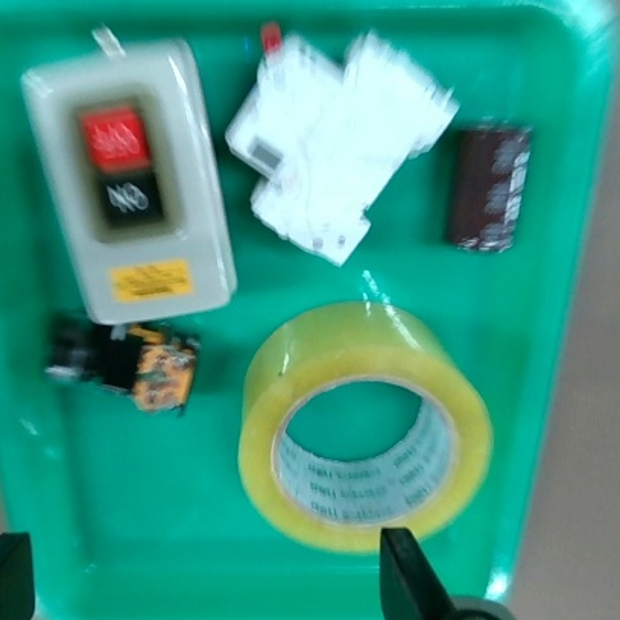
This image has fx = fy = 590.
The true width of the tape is 11 cm.
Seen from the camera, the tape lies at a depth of 28 cm.
